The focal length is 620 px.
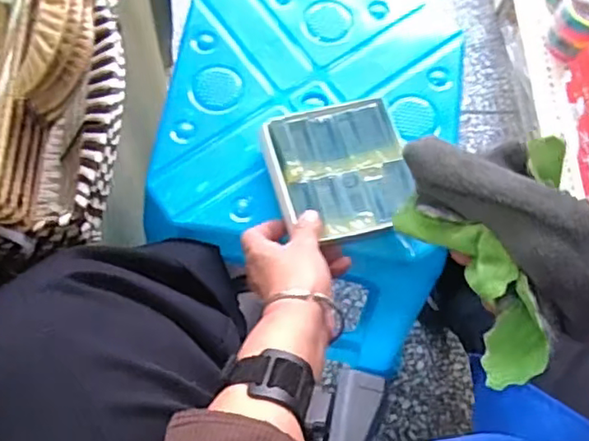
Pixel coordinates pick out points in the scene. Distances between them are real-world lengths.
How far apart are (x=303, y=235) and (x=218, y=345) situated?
0.364ft

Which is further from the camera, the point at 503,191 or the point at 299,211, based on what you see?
the point at 299,211

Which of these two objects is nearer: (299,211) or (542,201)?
(542,201)

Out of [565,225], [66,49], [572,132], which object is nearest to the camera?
[565,225]

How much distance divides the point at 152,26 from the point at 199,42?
308 millimetres

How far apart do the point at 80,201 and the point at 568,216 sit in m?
0.331

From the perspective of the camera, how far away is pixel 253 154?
1.905 feet

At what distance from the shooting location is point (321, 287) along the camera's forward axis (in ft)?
1.425

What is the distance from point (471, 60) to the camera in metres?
1.215

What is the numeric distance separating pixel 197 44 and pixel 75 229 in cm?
24.7

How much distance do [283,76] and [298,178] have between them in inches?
5.17

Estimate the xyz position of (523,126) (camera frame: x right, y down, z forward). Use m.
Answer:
(0.433, -0.178, 1.169)

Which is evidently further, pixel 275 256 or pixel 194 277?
pixel 194 277

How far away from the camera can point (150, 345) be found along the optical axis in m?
0.375

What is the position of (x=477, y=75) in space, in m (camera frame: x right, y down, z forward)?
(0.355, -0.281, 1.200)

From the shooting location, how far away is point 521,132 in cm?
117.0

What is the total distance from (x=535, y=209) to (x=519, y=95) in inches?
37.04

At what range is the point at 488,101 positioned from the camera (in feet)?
3.886

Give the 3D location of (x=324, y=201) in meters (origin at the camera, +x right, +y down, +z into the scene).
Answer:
(0.025, -0.016, 0.525)

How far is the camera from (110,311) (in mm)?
375

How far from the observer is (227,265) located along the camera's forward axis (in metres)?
0.576

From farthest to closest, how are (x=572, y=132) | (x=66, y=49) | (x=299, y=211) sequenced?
(x=572, y=132), (x=299, y=211), (x=66, y=49)

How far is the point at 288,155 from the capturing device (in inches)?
20.92
